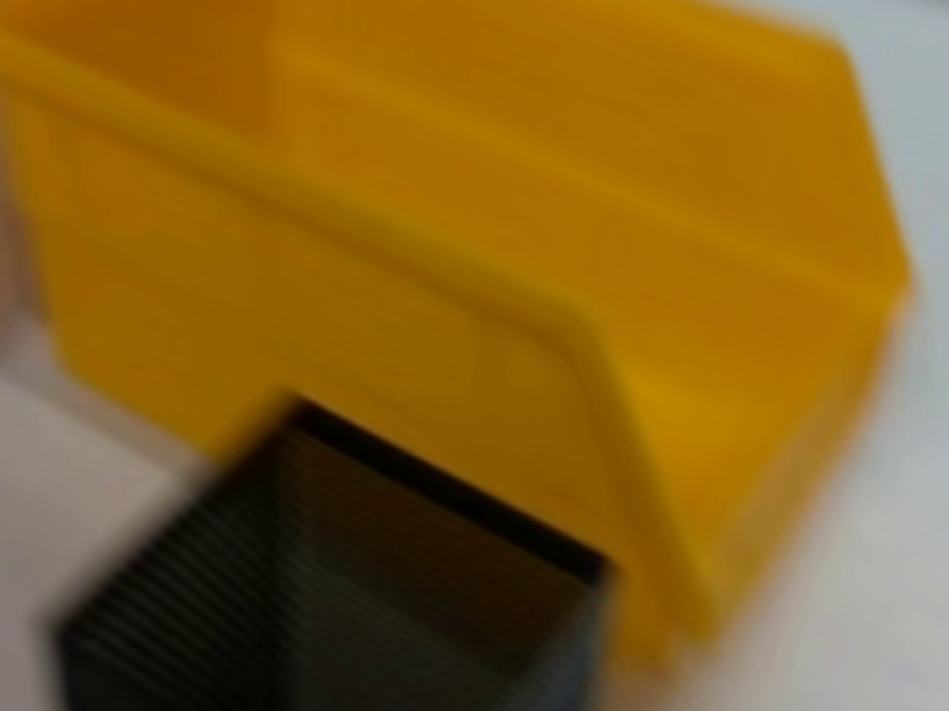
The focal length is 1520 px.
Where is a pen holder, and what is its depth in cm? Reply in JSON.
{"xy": [336, 697], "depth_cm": 32.8}
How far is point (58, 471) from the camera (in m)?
0.426
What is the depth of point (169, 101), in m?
0.452
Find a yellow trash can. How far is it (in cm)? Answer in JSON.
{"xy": [436, 196], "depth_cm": 48.3}
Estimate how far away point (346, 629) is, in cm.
31.6
